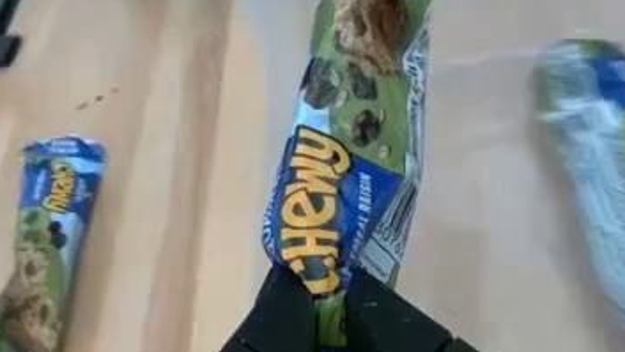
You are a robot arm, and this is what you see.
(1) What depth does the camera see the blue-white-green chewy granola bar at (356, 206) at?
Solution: 0.103 m
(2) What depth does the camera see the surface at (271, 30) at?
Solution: 0.311 m
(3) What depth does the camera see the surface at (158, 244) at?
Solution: 0.254 m
